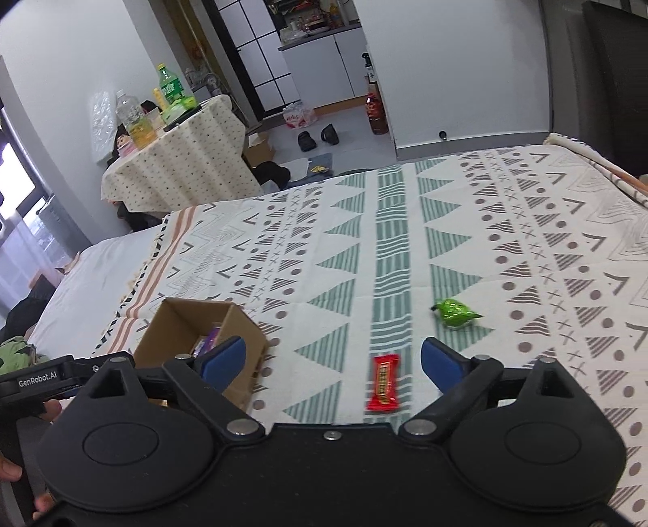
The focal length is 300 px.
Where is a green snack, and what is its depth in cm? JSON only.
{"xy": [455, 313], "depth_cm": 32.5}
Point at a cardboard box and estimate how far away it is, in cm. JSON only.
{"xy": [181, 321], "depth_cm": 43.2}
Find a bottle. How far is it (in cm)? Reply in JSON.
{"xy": [129, 110], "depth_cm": 71.9}
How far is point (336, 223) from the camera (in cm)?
57.7
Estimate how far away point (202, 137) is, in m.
0.88
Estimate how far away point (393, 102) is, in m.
1.40
